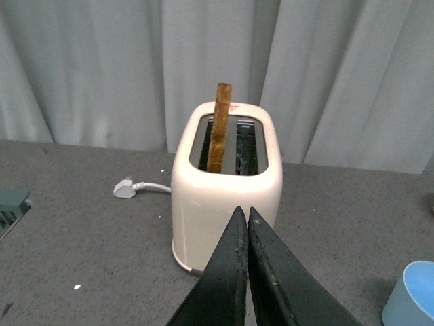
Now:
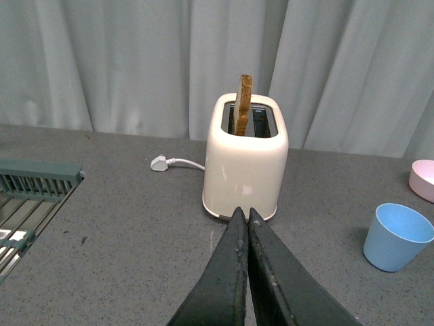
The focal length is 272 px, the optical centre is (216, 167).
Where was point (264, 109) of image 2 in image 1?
[252, 124]
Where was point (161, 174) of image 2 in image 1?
[127, 202]
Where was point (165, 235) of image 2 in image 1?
[120, 297]
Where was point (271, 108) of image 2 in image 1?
[261, 123]
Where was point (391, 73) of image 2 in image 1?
[415, 74]
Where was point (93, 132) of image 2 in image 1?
[53, 145]
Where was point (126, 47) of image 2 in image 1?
[83, 43]
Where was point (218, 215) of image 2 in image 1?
[190, 269]
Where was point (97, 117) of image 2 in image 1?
[57, 126]
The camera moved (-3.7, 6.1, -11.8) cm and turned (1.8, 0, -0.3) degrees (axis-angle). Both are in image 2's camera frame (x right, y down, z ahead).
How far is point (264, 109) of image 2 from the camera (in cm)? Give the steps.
Match in image 1: (252, 124)
Lens distortion: small
Corrected for the turn = (252, 124) rotated by (-1.8, 0, 0.3) degrees = (252, 133)
Parallax in y = 133 - 109 = 24 px
Pixels from centre = 133 - 167 = -34 px
Depth = (focal length * move down - pixels from centre * move ahead) / parallax = (272 * 6.1 - (-34) * (-11.8)) / 24 = (1659.2 - 401.2) / 24 = 1258 / 24 = 52.4 cm
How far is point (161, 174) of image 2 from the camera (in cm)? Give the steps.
Match in image 1: (127, 202)
Lens distortion: small
Corrected for the turn = (127, 202) rotated by (-1.8, 0, 0.3) degrees = (126, 210)
Parallax in y = 210 - 174 = 36 px
Pixels from centre = 210 - 167 = 43 px
Depth = (focal length * move down - pixels from centre * move ahead) / parallax = (272 * 6.1 - 43 * (-11.8)) / 36 = (1659.2 - (-507.4)) / 36 = 2166.6 / 36 = 60.2 cm
